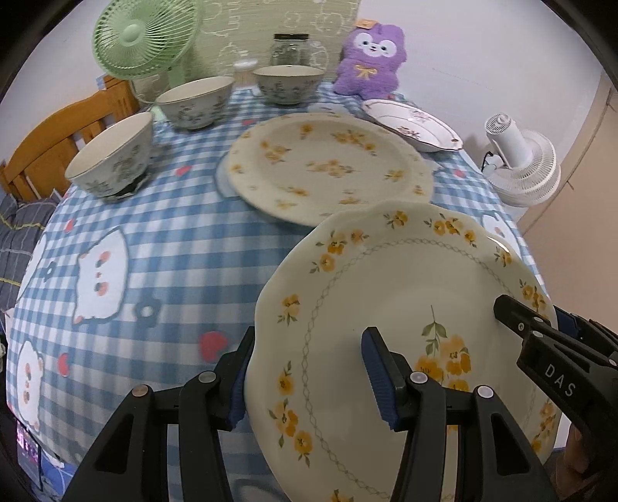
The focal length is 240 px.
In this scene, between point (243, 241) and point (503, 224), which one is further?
point (503, 224)

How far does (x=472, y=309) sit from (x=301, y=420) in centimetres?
13.2

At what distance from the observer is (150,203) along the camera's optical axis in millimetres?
204

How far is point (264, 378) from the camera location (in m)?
0.086

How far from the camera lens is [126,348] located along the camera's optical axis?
13.0 cm

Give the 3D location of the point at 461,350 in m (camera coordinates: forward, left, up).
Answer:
(0.123, -0.095, -0.051)

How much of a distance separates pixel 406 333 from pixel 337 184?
0.157 m

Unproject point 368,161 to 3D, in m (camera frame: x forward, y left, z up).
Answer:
(0.244, -0.064, 0.122)

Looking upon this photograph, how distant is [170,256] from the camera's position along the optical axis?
17.3cm

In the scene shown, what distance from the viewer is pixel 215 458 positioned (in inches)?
1.64

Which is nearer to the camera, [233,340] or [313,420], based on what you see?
[313,420]

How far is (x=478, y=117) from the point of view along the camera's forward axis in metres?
0.500

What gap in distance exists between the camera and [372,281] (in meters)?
0.138

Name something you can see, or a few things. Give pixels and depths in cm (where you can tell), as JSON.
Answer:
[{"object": "wooden chair", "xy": [58, 135]}, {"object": "lidded glass jar", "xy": [290, 48]}, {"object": "purple plush toy", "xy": [370, 58]}, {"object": "blue-checked cloth", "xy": [185, 239], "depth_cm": 18.3}, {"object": "pale green patterned panel", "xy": [270, 19]}, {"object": "green fan", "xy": [144, 40]}]

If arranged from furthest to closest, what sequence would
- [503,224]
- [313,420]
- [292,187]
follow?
[503,224] → [292,187] → [313,420]

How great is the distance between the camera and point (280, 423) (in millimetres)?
80

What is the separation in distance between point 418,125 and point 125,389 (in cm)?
53.0

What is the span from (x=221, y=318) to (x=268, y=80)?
13.76 inches
